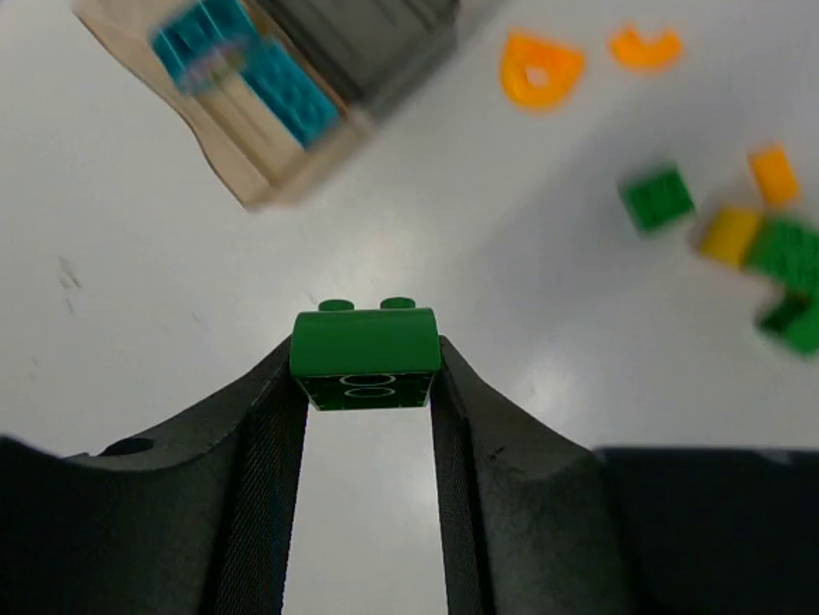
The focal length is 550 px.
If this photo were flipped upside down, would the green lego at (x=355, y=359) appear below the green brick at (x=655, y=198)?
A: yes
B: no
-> B
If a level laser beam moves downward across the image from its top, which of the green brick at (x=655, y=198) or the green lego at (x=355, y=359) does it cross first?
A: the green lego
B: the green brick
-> B
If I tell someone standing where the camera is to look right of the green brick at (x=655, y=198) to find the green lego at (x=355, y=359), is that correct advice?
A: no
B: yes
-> A
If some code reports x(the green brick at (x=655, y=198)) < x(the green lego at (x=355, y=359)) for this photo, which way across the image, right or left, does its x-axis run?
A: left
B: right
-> A
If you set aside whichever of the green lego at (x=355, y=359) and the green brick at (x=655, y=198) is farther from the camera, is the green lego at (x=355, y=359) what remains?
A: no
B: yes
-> B
